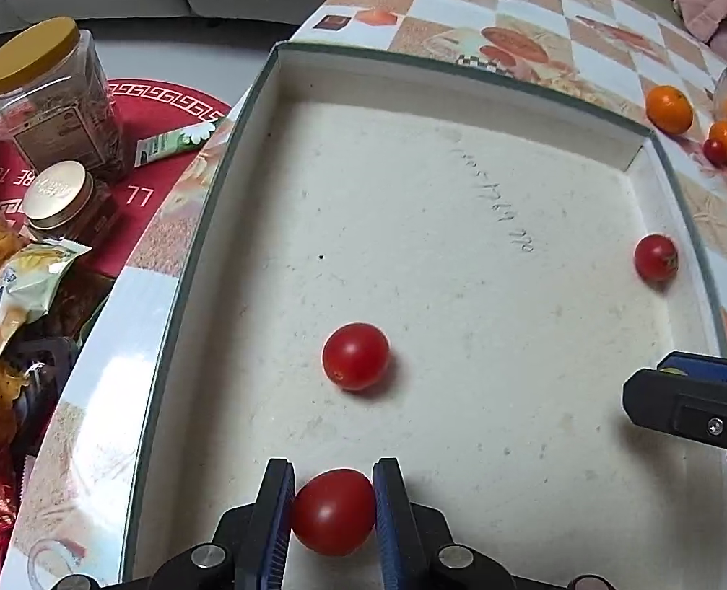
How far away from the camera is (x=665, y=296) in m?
0.19

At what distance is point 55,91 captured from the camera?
0.31 m

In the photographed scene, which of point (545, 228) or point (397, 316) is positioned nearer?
point (397, 316)

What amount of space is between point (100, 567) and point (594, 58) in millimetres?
456

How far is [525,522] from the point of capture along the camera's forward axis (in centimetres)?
13.3

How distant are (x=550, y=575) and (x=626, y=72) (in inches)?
14.99

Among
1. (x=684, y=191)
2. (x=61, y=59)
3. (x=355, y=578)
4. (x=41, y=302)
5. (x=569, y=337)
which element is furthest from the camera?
(x=61, y=59)

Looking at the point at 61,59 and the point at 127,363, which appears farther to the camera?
the point at 61,59

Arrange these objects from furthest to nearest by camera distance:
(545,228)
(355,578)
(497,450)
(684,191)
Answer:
(684,191)
(545,228)
(497,450)
(355,578)

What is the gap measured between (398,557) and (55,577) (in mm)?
131

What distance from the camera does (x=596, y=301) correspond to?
0.18 m

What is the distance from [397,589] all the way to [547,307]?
0.444ft

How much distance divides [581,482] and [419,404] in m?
0.07

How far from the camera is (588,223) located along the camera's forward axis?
0.661ft

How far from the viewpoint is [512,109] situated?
0.707 feet

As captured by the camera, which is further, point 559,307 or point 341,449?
point 559,307

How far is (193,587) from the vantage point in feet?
0.20

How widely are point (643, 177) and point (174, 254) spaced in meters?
0.25

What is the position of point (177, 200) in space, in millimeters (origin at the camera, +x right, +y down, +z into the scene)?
(-84, -45, 188)

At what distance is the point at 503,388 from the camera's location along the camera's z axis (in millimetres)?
155

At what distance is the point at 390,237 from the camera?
0.18 m

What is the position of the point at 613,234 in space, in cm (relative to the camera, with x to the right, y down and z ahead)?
(12.7, -3.4, 20.1)

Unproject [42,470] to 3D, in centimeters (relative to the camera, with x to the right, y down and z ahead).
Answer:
(-12.1, 6.2, 12.6)
